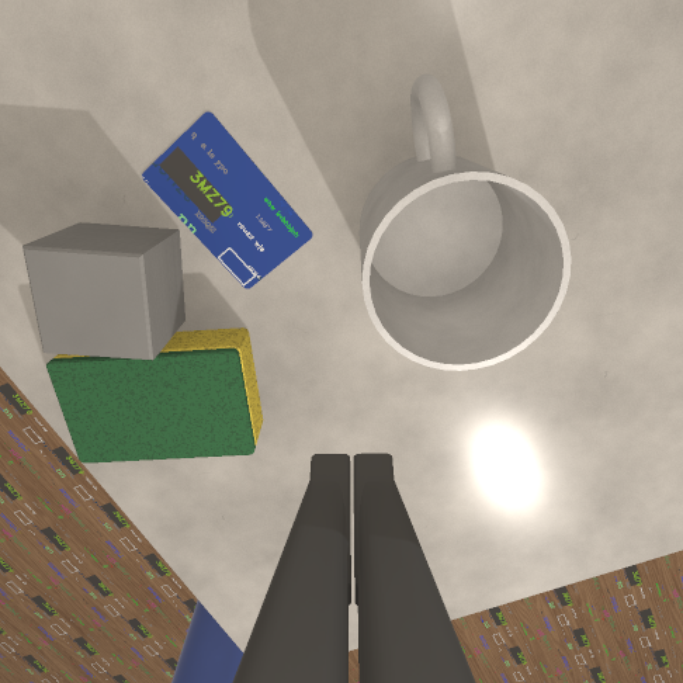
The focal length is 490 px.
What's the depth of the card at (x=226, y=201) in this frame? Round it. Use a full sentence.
The z-distance from the camera to the card at (x=226, y=201) is 28 cm.
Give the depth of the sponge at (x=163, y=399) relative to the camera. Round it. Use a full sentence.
The camera sees the sponge at (x=163, y=399) at a depth of 29 cm.
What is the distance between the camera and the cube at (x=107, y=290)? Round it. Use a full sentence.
The cube at (x=107, y=290) sits 24 cm from the camera.
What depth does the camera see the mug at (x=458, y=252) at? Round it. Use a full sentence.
The mug at (x=458, y=252) is at a depth of 28 cm.
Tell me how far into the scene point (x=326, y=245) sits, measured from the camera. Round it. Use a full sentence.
The camera sees point (x=326, y=245) at a depth of 29 cm.
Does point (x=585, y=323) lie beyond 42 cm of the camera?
No
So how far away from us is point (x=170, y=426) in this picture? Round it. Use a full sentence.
From the lens, point (x=170, y=426) is about 30 cm away.
